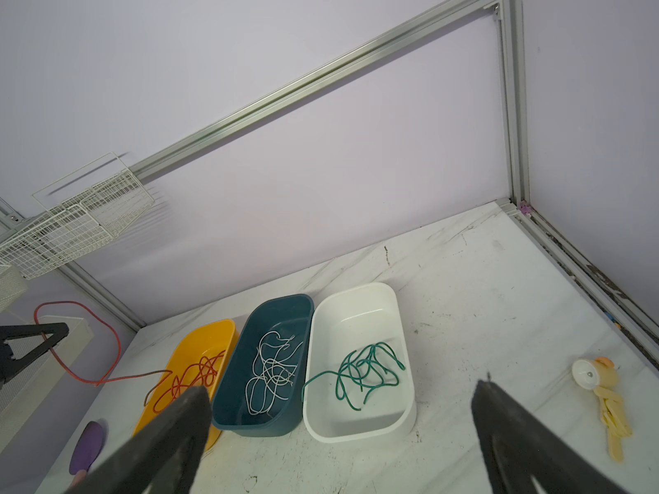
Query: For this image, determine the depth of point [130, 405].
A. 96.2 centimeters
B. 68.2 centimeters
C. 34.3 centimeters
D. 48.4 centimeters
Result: B.
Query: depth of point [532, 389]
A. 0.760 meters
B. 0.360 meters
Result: B.
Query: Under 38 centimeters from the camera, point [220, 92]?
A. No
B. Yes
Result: A.
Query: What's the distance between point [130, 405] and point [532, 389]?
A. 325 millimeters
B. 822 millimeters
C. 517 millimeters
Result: B.
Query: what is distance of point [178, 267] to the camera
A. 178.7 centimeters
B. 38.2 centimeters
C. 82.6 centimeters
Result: C.
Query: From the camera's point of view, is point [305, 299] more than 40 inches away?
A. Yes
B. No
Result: B.
